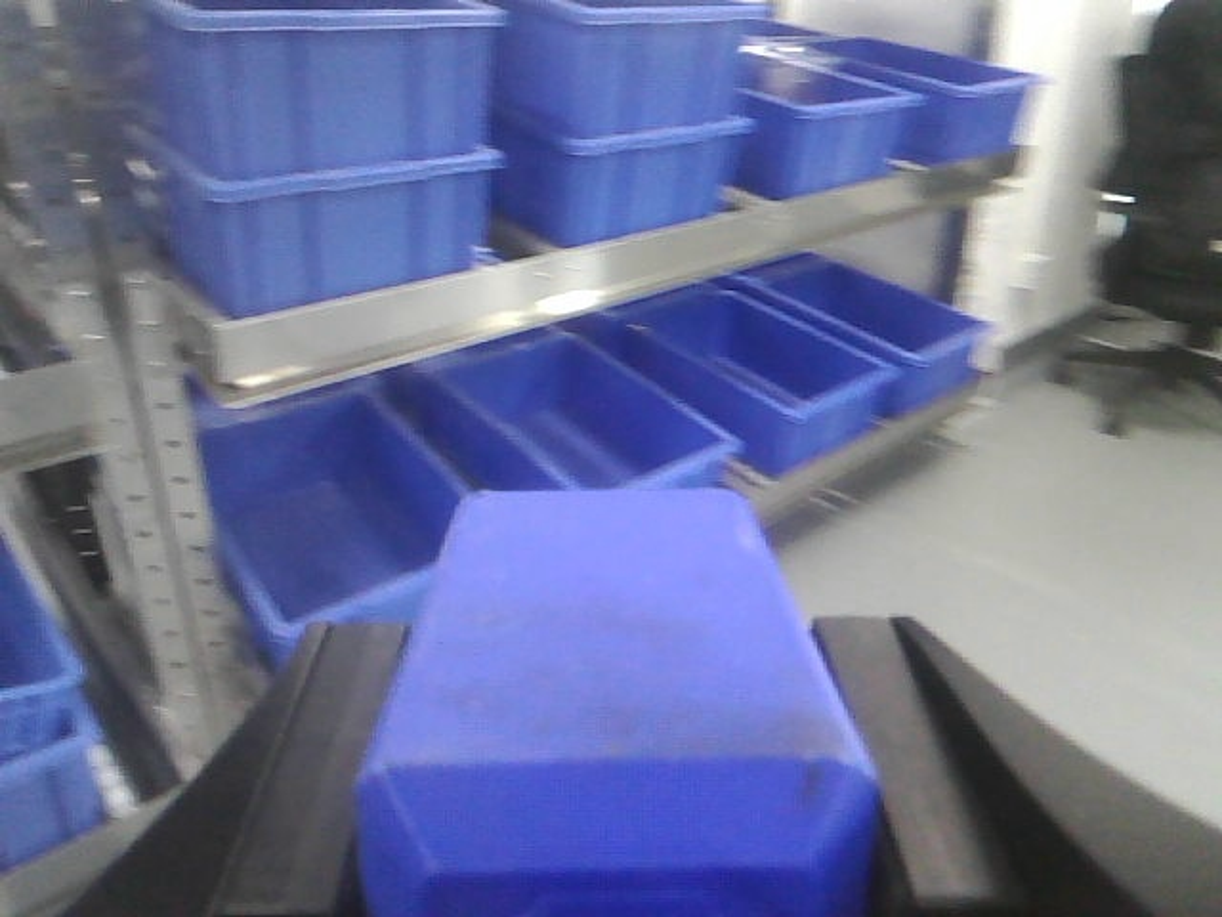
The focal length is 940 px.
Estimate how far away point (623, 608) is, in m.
0.099
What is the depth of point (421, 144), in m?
0.971
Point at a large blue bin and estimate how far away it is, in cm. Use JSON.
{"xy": [613, 736], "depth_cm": 7.9}
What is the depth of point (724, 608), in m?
0.099
